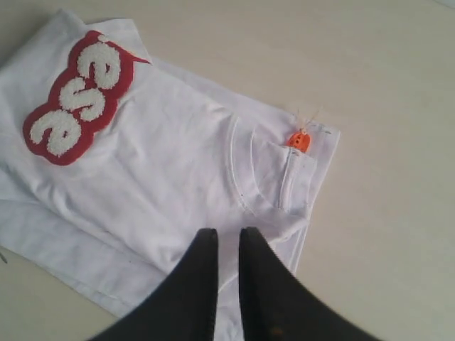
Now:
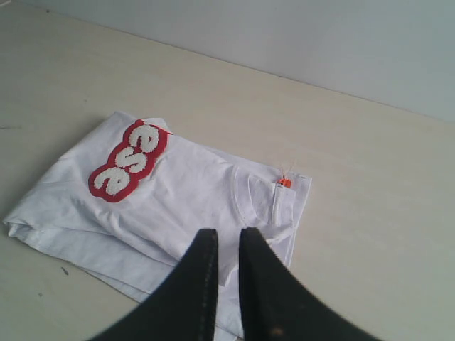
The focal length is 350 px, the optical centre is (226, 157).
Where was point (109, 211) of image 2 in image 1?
[51, 184]
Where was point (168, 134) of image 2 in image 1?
[134, 61]
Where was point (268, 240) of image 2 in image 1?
[272, 242]
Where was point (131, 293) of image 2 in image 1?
[89, 295]
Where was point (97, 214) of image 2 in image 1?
[35, 188]
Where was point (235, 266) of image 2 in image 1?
[226, 268]
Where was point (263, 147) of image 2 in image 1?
[274, 77]
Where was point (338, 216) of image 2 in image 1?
[368, 190]
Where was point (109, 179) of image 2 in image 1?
[51, 130]
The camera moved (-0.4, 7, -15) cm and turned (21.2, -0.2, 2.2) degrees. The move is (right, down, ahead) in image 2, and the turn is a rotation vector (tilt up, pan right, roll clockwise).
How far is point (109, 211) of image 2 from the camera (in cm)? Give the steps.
In image 1: (51, 184)
Lens distortion: small
Corrected for the turn = (51, 184) rotated by (-21.2, 0.2, -2.2) degrees = (37, 332)
Disparity in y = 332 - 211 = 121 px
Pixels from centre = 332 - 157 = 175 px
Depth = (focal length * move down - pixels from centre * move ahead) / disparity = (350 * 7 - 175 * (-15)) / 121 = (2450 - (-2625)) / 121 = 5075 / 121 = 41.9 cm
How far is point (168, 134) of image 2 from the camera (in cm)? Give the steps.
In image 1: (134, 61)
Lens distortion: small
Corrected for the turn = (134, 61) rotated by (-21.2, 0.2, -2.2) degrees = (137, 196)
Disparity in y = 196 - 134 = 62 px
Pixels from centre = 196 - 157 = 39 px
Depth = (focal length * move down - pixels from centre * move ahead) / disparity = (350 * 7 - 39 * (-15)) / 62 = (2450 - (-585)) / 62 = 3035 / 62 = 49.0 cm
